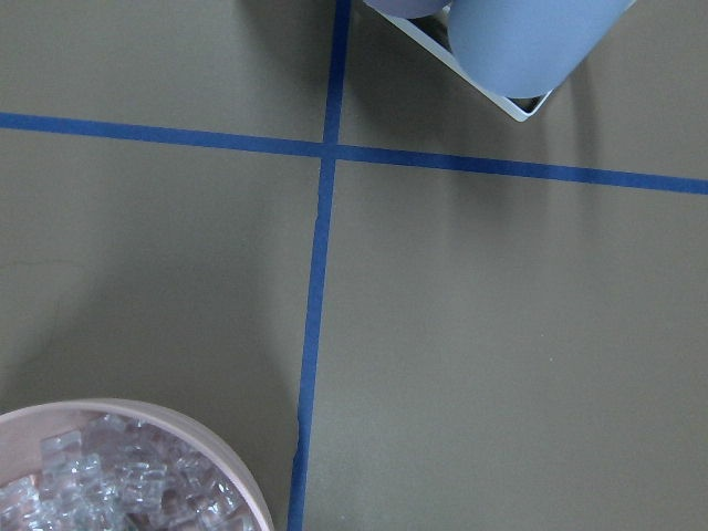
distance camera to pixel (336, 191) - 34.8 cm
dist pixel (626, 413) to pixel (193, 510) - 29.5 cm
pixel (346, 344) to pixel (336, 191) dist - 10.4 cm
